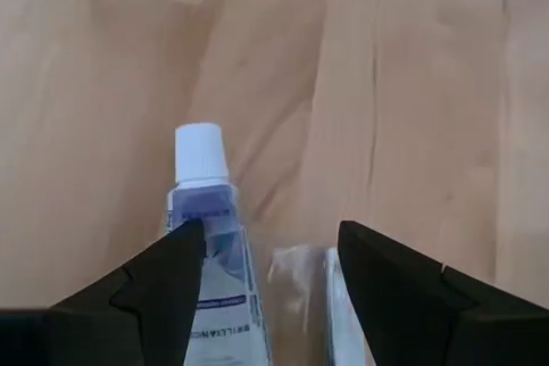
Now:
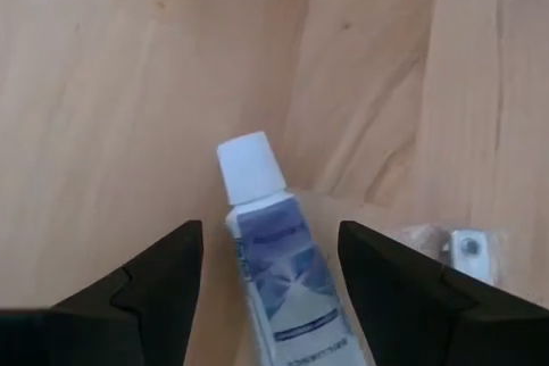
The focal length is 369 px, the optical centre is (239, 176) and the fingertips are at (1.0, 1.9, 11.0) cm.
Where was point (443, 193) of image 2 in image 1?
[324, 216]
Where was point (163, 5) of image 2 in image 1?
[68, 26]
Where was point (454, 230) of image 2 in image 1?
[329, 250]
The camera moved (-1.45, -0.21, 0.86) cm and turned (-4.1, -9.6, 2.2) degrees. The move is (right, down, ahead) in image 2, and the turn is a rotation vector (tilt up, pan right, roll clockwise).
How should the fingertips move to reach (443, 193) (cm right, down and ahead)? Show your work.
Same point in image 1: (324, 216)
Lens distortion: small
Without the rotation = (324, 216) rotated by (4.1, 9.6, -2.2) degrees = (393, 186)
Parallax in x = 393 - 443 = -50 px
Pixels from centre = 393 - 239 = 154 px
Depth = (focal length * move right - pixels from centre * move ahead) / parallax = (369 * (-1.45) - 154 * 0.86) / (-50) = (-535.05 - 132.44) / (-50) = -667.49 / (-50) = 13.3 cm
Right of the camera = (x - centre x) * depth / focal length = (443 - 239) * 13.3 / 369 = 7.4 cm
Down from the camera = (y - centre y) * depth / focal length = (193 - 176) * 13.3 / 369 = 0.6 cm
From the fingertips = (right, down, depth) - fingertips = (7.4, 0.6, 13.3) - (1.0, 1.9, 11.0) = (6.4, -1.3, 2.3) cm
Between the fingers? no
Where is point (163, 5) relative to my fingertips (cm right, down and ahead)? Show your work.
Same point in image 1: (68, 26)
Lens distortion: small
Without the rotation = (68, 26) rotated by (4.1, 9.6, -2.2) degrees = (129, 10)
Parallax in x = 129 - 163 = -34 px
Pixels from centre = 129 - 239 = -110 px
Depth = (focal length * move right - pixels from centre * move ahead) / parallax = (369 * (-1.45) - (-110) * 0.86) / (-34) = (-535.05 - (-94.6)) / (-34) = -440.45 / (-34) = 13.0 cm
Right of the camera = (x - centre x) * depth / focal length = (163 - 239) * 13.0 / 369 = -2.7 cm
Down from the camera = (y - centre y) * depth / focal length = (5 - 176) * 13.0 / 369 = -6.0 cm
From the fingertips = (right, down, depth) - fingertips = (-2.7, -6.0, 13.0) - (1.0, 1.9, 11.0) = (-3.7, -7.9, 2.0) cm
Between the fingers? no
